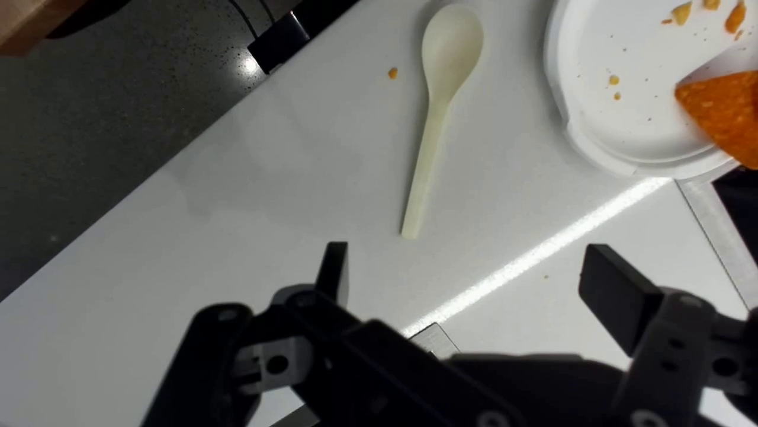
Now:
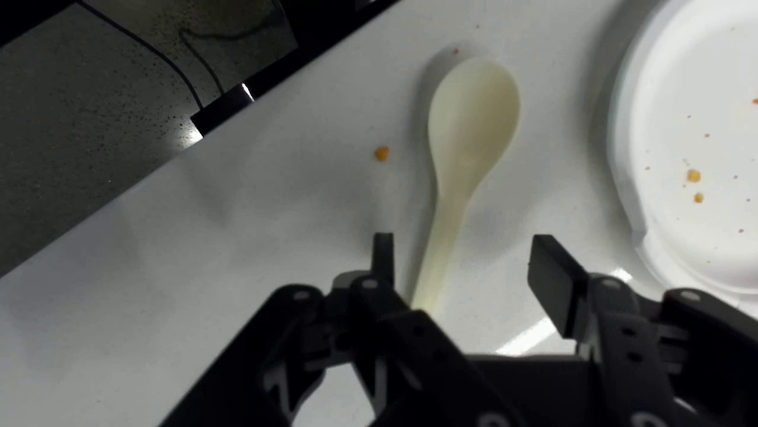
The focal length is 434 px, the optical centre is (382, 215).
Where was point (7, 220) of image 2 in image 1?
[105, 146]
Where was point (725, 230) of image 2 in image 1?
[637, 119]
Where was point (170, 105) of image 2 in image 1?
[228, 36]
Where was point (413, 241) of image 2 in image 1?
[414, 130]
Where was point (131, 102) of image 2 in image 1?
[194, 35]
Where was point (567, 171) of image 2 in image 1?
[520, 80]
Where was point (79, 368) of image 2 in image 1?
[216, 213]
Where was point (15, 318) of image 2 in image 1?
[178, 184]
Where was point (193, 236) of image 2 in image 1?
[277, 132]
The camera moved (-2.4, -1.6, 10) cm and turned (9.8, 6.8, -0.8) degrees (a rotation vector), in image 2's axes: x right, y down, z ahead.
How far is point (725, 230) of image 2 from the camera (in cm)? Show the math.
Same point in image 1: (637, 119)
Lens distortion: small
Without the rotation = (637, 119) rotated by (-9.8, -6.8, 0.8) degrees = (568, 201)
Parallax in x = 568 - 725 = -157 px
Pixels from centre = 568 - 382 = 186 px
Depth = (focal length * move right - pixels from centre * move ahead) / parallax = (434 * (-2.4) - 186 * 10) / (-157) = (-1041.6 - 1860) / (-157) = -2901.6 / (-157) = 18.5 cm
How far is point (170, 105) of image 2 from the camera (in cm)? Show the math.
Same point in image 1: (228, 36)
Lens distortion: small
Without the rotation = (228, 36) rotated by (-9.8, -6.8, 0.8) degrees = (180, 109)
Parallax in x = 180 - 170 = 10 px
Pixels from centre = 180 - 382 = -202 px
Depth = (focal length * move right - pixels from centre * move ahead) / parallax = (434 * (-2.4) - (-202) * 10) / 10 = (-1041.6 - (-2020)) / 10 = 978.4 / 10 = 97.8 cm
